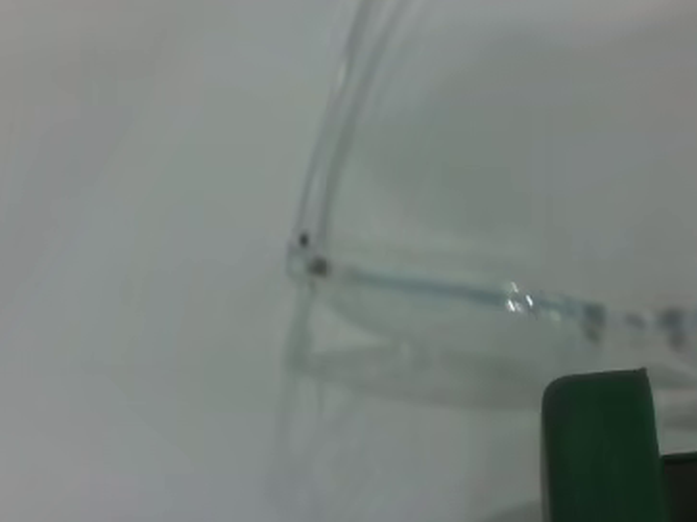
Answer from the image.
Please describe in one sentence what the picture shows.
The picture is a blurry view of what appears to be a pair of transparent glasses on a pale surface, with a dark green part, probably of the gripper, at the lower right.
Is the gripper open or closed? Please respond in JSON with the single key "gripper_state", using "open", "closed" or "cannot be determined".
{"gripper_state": "cannot be determined"}
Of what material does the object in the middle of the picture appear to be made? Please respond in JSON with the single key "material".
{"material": "clear plastic"}
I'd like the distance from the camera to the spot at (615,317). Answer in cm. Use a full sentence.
The distance between the camera and the spot at (615,317) comes out to 28.0 cm.
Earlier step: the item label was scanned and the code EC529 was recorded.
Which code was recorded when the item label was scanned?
The recorded code was EC529.
